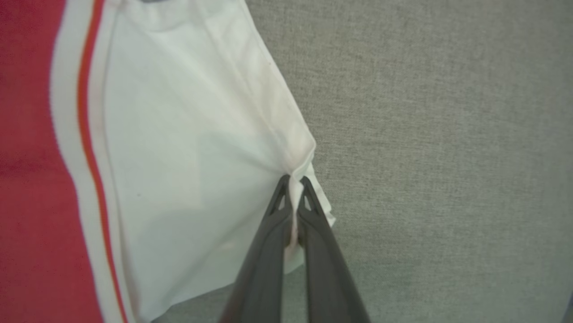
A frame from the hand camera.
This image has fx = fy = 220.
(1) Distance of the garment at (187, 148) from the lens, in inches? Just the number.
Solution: 3.7
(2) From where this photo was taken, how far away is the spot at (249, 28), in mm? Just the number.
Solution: 96
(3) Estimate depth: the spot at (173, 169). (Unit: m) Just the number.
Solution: 0.095
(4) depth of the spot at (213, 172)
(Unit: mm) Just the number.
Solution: 97
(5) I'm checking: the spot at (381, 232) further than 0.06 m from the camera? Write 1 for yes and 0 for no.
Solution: 1
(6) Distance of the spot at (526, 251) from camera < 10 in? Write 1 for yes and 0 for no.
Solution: 1
